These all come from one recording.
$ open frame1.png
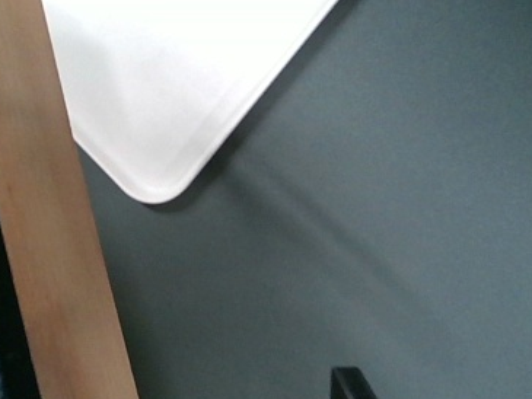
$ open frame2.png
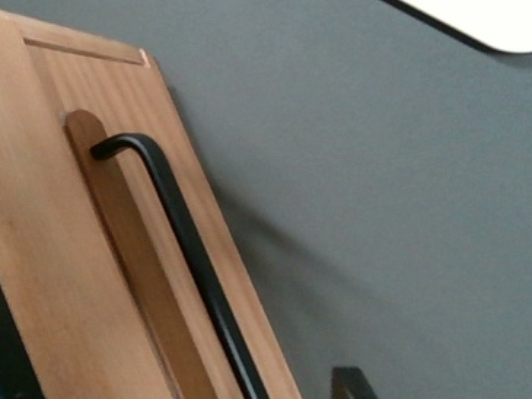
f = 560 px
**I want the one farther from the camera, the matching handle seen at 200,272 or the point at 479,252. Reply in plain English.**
Checking the matching handle seen at 200,272 against the point at 479,252, the farther from the camera turns out to be the point at 479,252.

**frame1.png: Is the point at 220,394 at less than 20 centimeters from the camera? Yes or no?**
no

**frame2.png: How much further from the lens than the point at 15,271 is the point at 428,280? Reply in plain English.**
With the point at 15,271 set to zero depth, the point at 428,280 sits at 17.6 centimeters.

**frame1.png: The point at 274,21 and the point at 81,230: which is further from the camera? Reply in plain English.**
Of the point at 274,21 and the point at 81,230, the one farther from the camera is the point at 274,21.

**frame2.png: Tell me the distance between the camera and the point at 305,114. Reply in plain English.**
The point at 305,114 appears at a camera distance of 37.3 centimeters.

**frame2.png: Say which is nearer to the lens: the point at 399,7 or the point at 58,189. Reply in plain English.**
Of the point at 399,7 and the point at 58,189, nearest the camera position is the point at 58,189.

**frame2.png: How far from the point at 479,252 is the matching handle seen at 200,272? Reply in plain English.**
The segment joining the matching handle seen at 200,272 and the point at 479,252 has a length of 18.4 centimeters.

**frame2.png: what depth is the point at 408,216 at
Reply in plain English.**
The depth of the point at 408,216 is 36.2 centimeters.

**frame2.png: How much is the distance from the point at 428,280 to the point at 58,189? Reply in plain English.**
The estimated distance from the point at 58,189 to the point at 428,280 is 23.7 centimeters.

